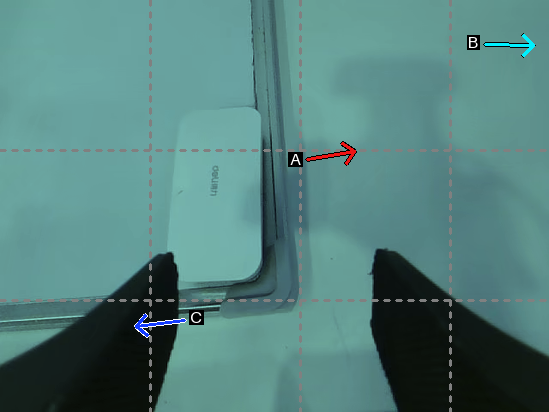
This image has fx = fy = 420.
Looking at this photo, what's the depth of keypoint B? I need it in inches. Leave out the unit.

14.3

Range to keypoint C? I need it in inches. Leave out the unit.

3.5

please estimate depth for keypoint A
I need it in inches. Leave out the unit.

13.3

